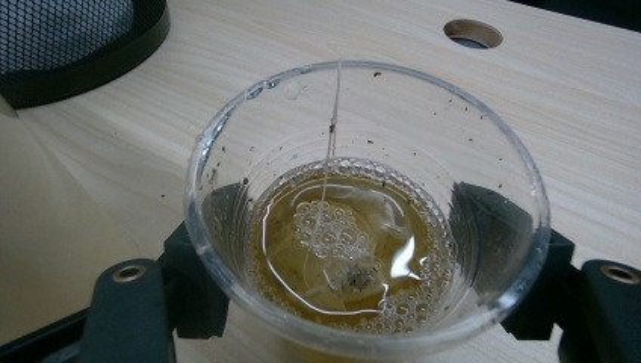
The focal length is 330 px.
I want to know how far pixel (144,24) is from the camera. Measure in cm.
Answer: 24.5 cm
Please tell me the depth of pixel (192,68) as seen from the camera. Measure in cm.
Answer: 24.0 cm
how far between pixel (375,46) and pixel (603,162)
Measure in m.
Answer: 0.174 m
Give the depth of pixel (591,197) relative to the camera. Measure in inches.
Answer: 7.0 in
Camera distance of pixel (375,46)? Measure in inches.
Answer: 10.4 in
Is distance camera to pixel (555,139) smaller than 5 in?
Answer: nope
